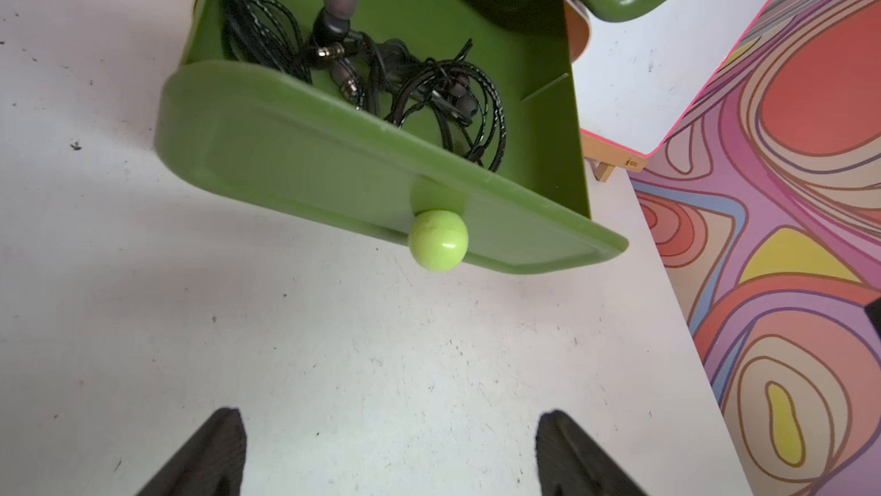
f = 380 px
1. Quick sanity check: is the round light-green knob at column 437, row 241 closer than 4.1 cm to the end effector tips?
No.
